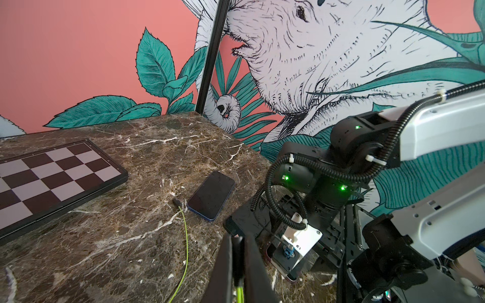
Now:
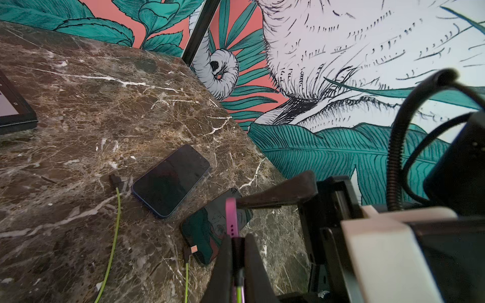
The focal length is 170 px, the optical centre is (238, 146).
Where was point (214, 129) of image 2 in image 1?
[231, 155]
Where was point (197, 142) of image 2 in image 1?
[221, 168]
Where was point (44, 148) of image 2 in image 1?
[134, 191]
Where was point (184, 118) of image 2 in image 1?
[208, 153]
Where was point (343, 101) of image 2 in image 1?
[327, 105]
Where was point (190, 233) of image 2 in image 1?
[231, 229]
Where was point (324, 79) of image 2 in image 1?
[307, 93]
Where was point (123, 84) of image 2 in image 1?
[164, 142]
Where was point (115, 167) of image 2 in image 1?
[174, 195]
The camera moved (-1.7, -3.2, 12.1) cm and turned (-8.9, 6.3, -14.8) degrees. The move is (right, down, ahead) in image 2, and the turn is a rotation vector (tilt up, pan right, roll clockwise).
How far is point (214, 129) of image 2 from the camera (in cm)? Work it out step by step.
In image 1: (231, 155)
Lens distortion: small
Corrected for the turn = (231, 155) rotated by (8.9, -6.3, 14.8) degrees = (214, 124)
Disparity in y = 124 - 129 = -5 px, too small to triangulate
Depth by eye ≈ 48.5 cm
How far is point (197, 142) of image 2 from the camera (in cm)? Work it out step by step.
In image 1: (221, 168)
Lens distortion: small
Corrected for the turn = (221, 168) rotated by (8.9, -6.3, 14.8) degrees = (200, 134)
Disparity in y = 134 - 142 = -8 px, too small to triangulate
Depth by eye ≈ 40.8 cm
